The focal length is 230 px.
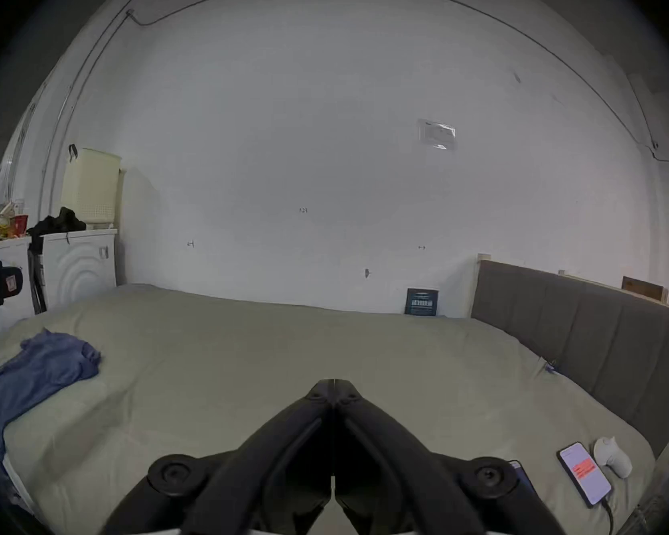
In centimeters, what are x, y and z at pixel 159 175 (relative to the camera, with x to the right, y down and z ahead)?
(-108.8, -59.3, 108.3)

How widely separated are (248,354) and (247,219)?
75.6cm

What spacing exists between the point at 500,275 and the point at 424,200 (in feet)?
1.72

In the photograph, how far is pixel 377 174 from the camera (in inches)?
42.25

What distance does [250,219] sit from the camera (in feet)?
3.64

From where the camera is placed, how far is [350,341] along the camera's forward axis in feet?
2.39

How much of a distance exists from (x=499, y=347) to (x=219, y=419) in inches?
33.27

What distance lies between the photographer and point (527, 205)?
104.8 centimetres

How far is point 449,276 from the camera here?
3.677ft

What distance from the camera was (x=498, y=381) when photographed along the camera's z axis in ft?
1.47

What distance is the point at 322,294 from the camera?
44.95 inches

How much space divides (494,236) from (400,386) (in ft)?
3.52

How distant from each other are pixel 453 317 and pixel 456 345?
0.51 meters

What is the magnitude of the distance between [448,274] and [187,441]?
49.02 inches

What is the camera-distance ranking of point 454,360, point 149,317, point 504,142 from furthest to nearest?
point 504,142
point 149,317
point 454,360

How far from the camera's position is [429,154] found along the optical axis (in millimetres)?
1051

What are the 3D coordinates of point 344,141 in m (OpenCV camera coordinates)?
(0.048, -0.645, 1.055)

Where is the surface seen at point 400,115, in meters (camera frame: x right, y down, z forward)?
(0.352, -0.823, 1.027)

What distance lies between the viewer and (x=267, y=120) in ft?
3.42

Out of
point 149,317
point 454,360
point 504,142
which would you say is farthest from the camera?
point 504,142

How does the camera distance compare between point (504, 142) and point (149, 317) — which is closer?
point (149, 317)

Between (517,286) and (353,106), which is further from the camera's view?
(353,106)

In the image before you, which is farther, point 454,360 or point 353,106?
point 353,106
